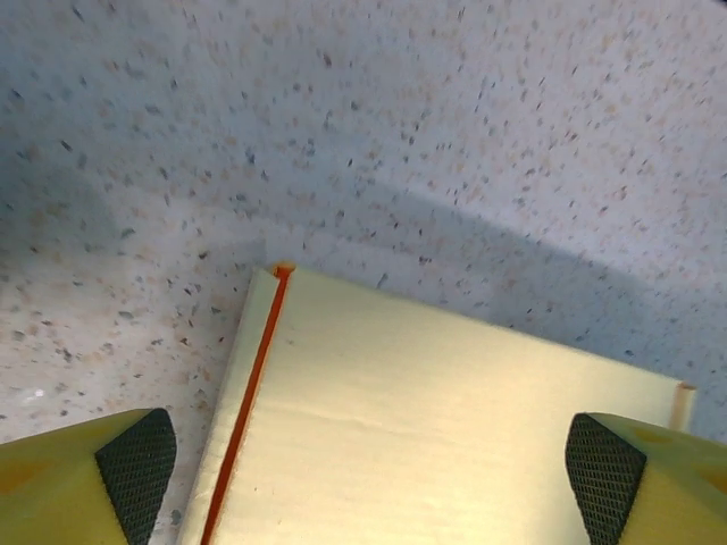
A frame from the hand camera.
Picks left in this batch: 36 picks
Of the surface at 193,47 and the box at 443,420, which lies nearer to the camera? the box at 443,420
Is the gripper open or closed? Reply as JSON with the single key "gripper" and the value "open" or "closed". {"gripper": "open"}
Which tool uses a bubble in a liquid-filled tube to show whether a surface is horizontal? A spirit level
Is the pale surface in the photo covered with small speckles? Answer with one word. Yes
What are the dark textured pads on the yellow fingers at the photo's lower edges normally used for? They are used to give the fingers a better grip on objects.
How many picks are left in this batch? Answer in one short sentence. There are 36 picks left in this batch.
